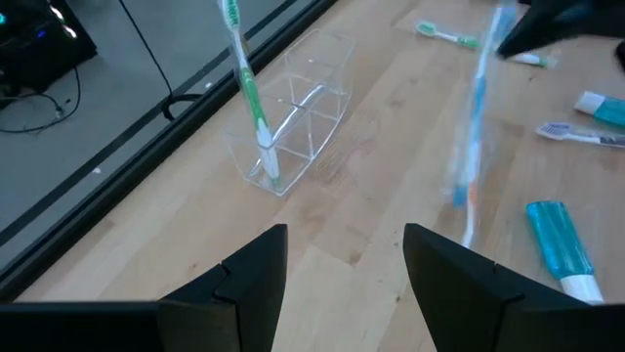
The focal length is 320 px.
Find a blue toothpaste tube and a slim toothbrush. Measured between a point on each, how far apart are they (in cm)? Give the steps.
Blue toothpaste tube: at (564, 257), depth ~ 25.9 cm
Slim toothbrush: at (557, 131), depth ~ 35.7 cm
Offset in the image plane ~ 13.8 cm
Depth offset = 35.7 - 25.9 = 9.8 cm
Distance = sqrt(offset in the image plane**2 + depth offset**2) = sqrt(13.8**2 + 9.8**2) = 16.9 cm
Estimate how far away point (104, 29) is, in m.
2.184
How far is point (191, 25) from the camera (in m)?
2.161
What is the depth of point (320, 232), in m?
0.309
